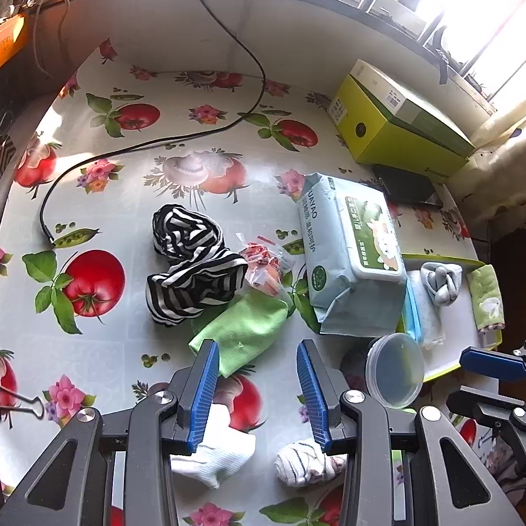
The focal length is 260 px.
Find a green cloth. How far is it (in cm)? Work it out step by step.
Location: (251, 324)
Edges: (224, 310), (261, 352)
Size in pixels = sqrt((261 - 224)^2 + (352 - 310)^2) = 56 px
True size: about 5.0 cm
Distance from the camera = focal length * true size / size in pixels = 260 * 5.0 / 56 = 23.2 cm
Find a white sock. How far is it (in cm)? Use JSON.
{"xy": [225, 447], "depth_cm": 17.1}
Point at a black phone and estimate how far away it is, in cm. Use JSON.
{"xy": [402, 188], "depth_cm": 37.3}
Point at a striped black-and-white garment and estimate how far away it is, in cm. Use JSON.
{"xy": [204, 276], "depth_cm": 21.6}
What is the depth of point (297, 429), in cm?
22.0
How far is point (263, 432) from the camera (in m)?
0.212
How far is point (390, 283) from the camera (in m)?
0.226
